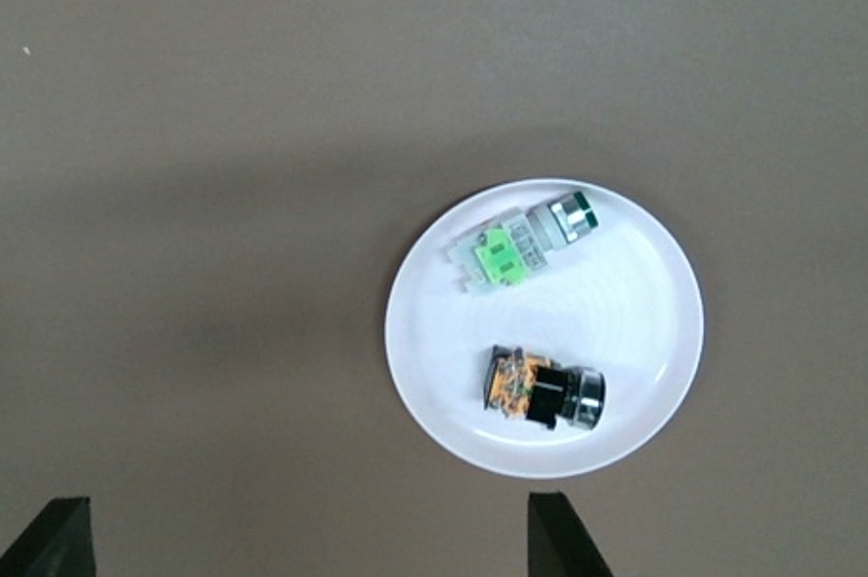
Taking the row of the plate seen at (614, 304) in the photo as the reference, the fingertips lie below it.
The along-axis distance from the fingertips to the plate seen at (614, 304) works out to 27.8 cm.
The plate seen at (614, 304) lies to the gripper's right.
